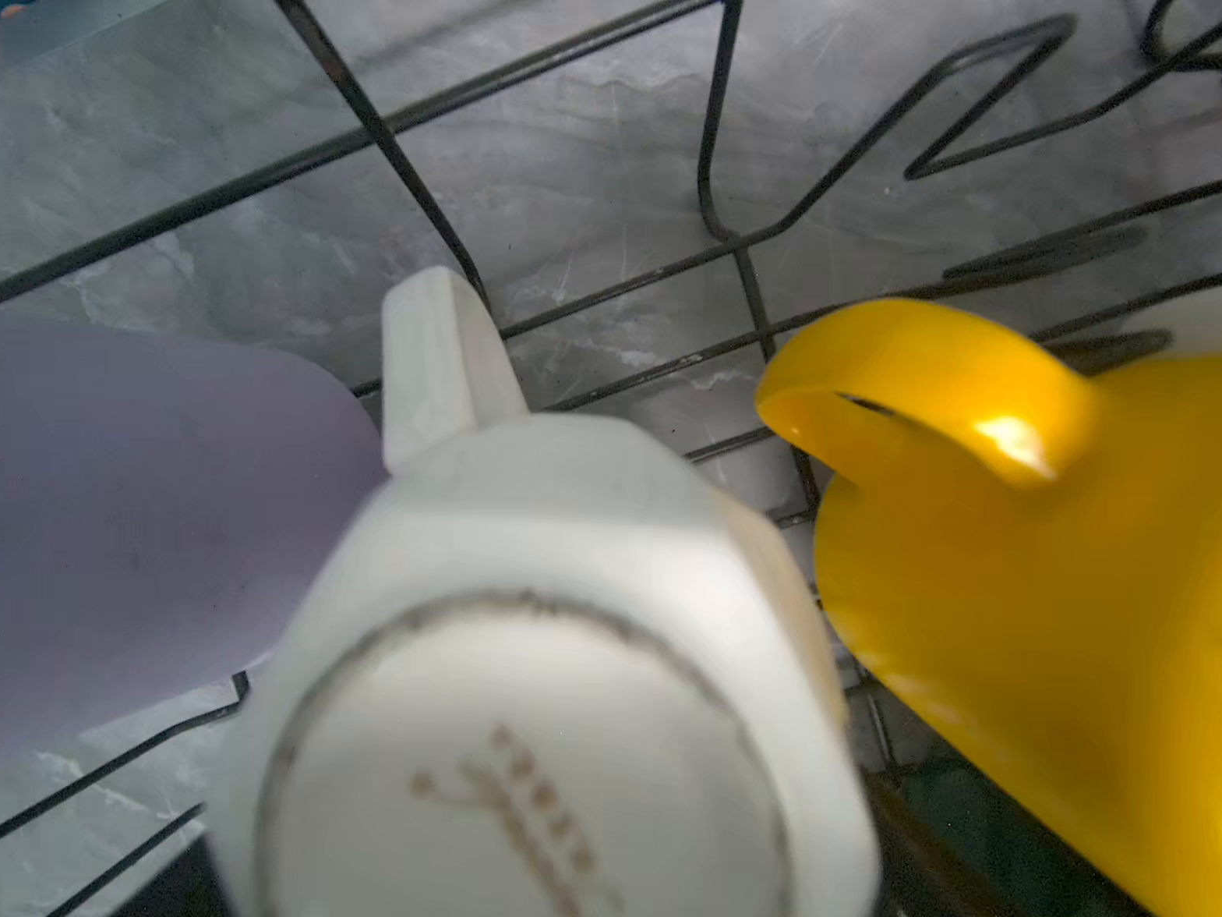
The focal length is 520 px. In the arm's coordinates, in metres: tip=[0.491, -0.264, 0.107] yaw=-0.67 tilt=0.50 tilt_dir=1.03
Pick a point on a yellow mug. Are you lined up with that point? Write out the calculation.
Yellow mug: at (1083, 547)
Where the gripper would land: (586, 638)
Error right in the picture ≈ 0.067 m
Error up in the picture ≈ 0.041 m
Picture right, in the arm's axes = (cos(yaw), sin(yaw)) = (cos(-0.67), sin(-0.67)) = (0.784, -0.621)
Picture up, in the arm's axes = (-sin(yaw), cos(yaw)) = (0.621, 0.784)
Move = error right * picture right + error up * picture up = 0.067 * (0.784, -0.621) + 0.041 * (0.621, 0.784) = (0.078, -0.009) m
Target = tip + move = (0.491, -0.264) + (0.078, -0.009) = (0.569, -0.273) m
Length of the move = sqrt(0.078^2 + (-0.009)^2) = 0.079 m
Lined up (within 0.02 m)? 0.079 >= 0.02, so no
